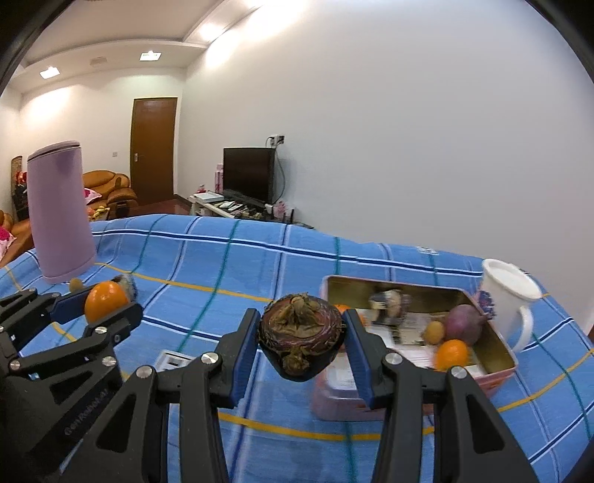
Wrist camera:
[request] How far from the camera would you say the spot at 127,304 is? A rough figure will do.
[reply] Roughly 12 cm.
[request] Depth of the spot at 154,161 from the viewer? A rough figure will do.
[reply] The camera is 337 cm from the spot at 154,161.
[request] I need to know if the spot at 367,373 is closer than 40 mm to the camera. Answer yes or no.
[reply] no
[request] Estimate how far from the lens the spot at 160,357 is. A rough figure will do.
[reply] The spot at 160,357 sits about 17 cm away.
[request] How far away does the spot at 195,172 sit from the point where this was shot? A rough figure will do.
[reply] Its depth is about 303 cm.
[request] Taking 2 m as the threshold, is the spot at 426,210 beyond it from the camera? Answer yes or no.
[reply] no
